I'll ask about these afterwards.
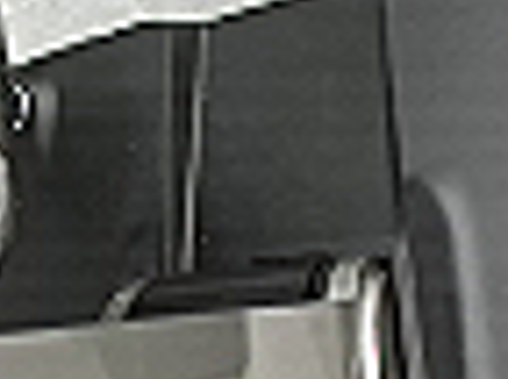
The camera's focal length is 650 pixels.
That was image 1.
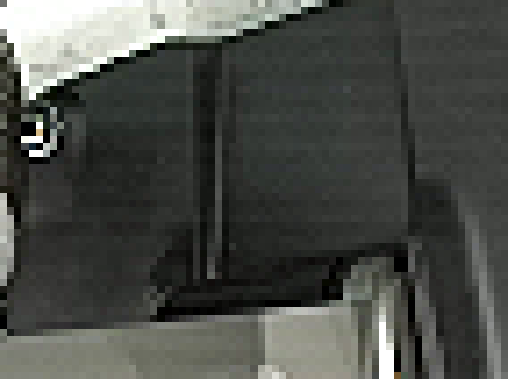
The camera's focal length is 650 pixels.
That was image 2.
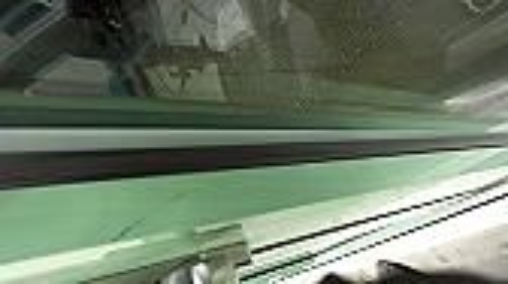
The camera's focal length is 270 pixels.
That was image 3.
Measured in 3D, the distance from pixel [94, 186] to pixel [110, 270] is 8.4 centimetres.
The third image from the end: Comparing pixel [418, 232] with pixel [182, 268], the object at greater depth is pixel [182, 268].
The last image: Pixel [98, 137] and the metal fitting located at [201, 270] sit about 11.7 centimetres from each other.
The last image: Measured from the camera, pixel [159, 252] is 19.1 centimetres away.
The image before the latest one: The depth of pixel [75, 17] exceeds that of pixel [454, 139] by 56.8 centimetres.
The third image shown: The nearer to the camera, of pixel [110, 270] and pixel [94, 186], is pixel [94, 186].
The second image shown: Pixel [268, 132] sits 56.5 centimetres from the camera.
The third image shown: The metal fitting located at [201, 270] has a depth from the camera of 19.9 centimetres.
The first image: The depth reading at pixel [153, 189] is 54.7 centimetres.
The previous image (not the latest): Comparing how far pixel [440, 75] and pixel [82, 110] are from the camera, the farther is pixel [82, 110].
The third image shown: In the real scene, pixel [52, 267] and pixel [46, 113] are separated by 8.4 centimetres, point to point.
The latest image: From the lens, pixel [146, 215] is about 15.8 centimetres away.
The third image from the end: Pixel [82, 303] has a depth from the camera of 55.4 centimetres.
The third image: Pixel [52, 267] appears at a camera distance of 14.8 centimetres.
